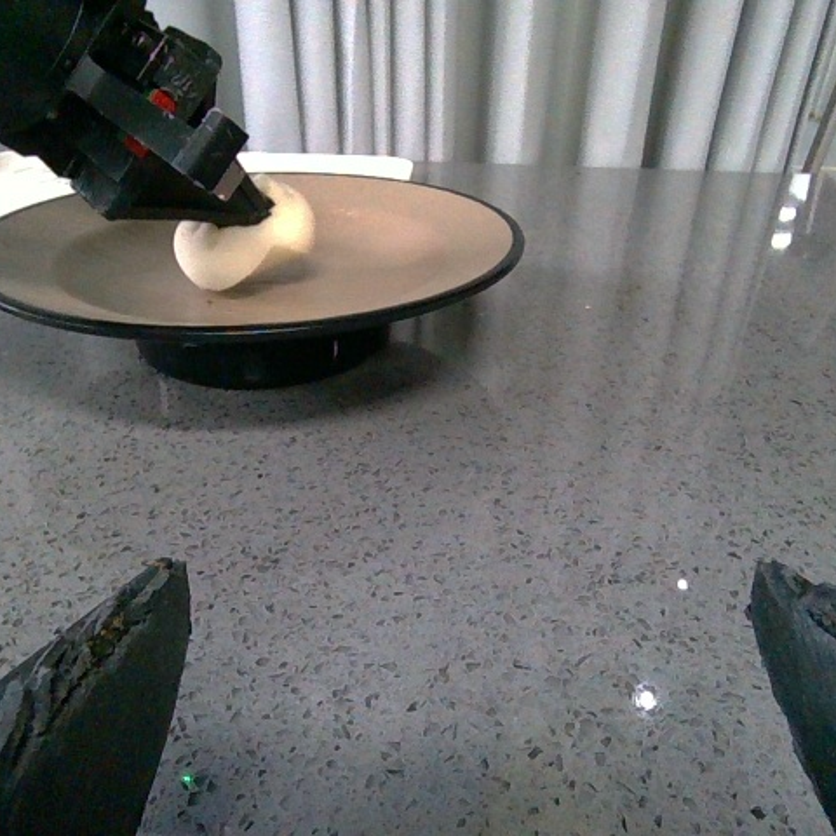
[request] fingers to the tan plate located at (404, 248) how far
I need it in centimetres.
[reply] around 25.6cm
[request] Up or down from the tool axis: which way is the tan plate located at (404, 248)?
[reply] down
